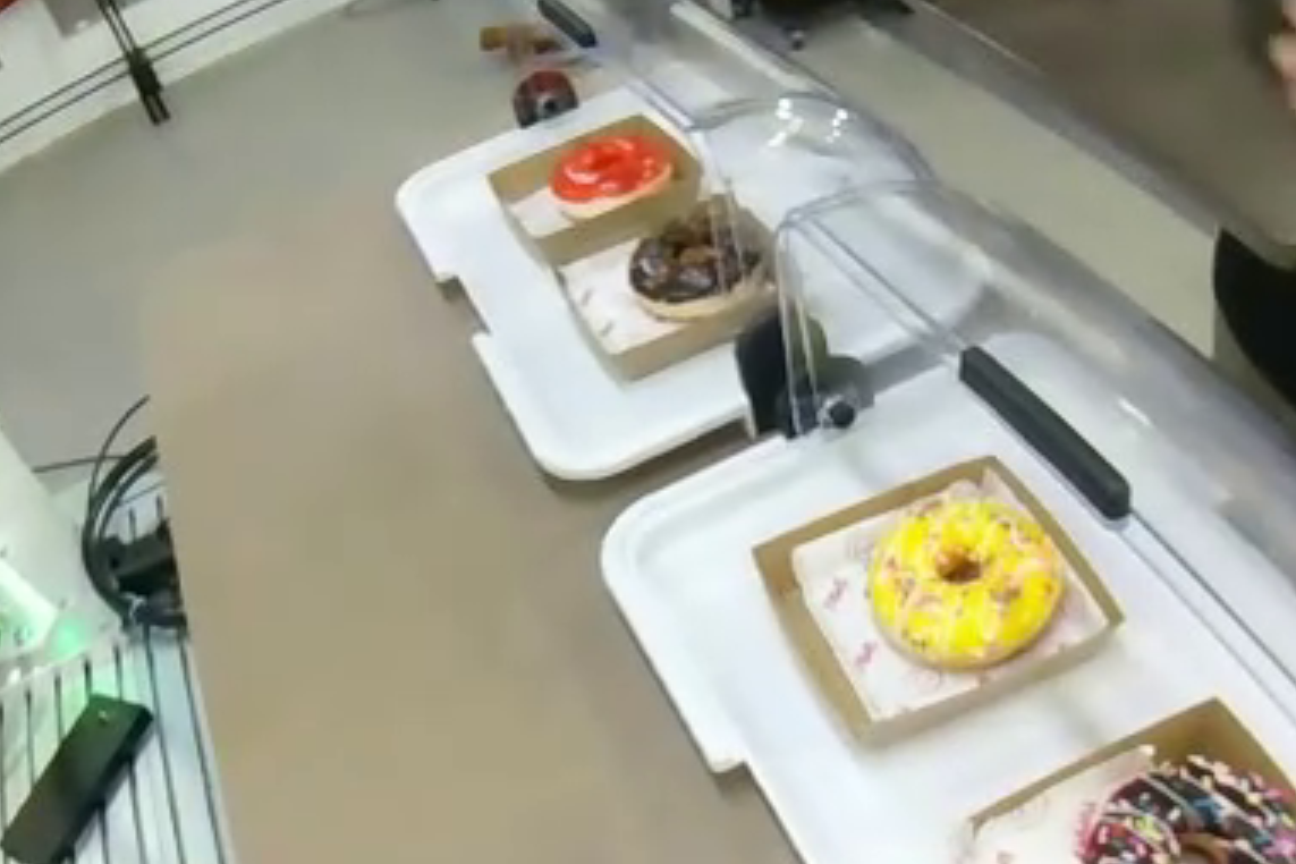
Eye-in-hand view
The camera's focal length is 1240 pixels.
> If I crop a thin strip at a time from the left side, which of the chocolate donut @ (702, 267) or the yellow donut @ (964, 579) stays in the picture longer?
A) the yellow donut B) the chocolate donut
A) the yellow donut
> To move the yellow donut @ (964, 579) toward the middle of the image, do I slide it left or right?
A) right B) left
B) left
